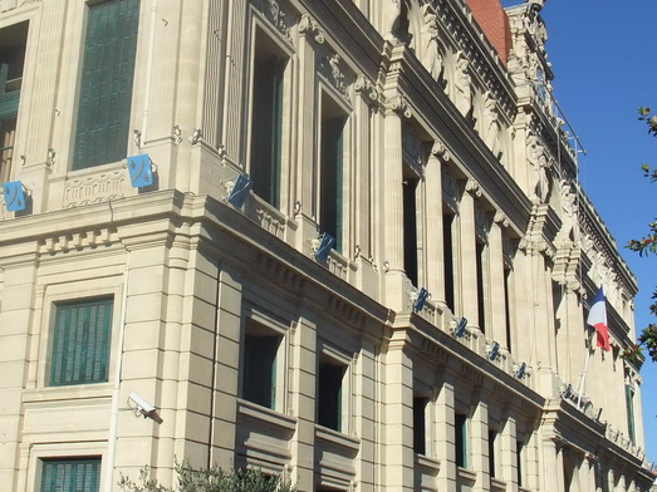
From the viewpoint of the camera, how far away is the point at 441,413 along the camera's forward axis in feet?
93.6

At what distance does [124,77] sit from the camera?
2016cm

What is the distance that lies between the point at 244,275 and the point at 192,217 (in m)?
2.14

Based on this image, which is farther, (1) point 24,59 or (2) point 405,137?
(2) point 405,137

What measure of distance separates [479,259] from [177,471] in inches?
906

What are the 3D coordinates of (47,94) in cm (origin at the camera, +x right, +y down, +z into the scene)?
(-623, -335, 2076)

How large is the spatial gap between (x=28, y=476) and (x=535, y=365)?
26.5m

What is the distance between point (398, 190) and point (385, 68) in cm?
382

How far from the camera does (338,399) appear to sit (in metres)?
23.8

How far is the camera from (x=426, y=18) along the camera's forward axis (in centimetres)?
3262

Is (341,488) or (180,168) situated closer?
(180,168)

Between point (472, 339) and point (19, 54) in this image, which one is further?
point (472, 339)

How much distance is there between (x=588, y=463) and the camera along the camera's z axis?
45.4 metres

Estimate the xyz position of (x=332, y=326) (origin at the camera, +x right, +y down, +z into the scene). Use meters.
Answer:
(0.09, 1.97, 23.10)

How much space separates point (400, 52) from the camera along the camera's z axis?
92.2 ft

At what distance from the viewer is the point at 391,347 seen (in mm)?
25787

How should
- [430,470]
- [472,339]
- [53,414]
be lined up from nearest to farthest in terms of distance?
[53,414] < [430,470] < [472,339]

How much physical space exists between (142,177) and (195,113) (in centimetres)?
187

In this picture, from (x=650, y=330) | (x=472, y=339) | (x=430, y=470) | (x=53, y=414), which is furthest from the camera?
(x=472, y=339)

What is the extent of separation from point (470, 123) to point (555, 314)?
14.2 m

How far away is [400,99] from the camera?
28.2 meters

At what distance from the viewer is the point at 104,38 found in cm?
2080

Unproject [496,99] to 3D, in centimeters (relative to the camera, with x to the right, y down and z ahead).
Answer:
(713, -621, 4030)
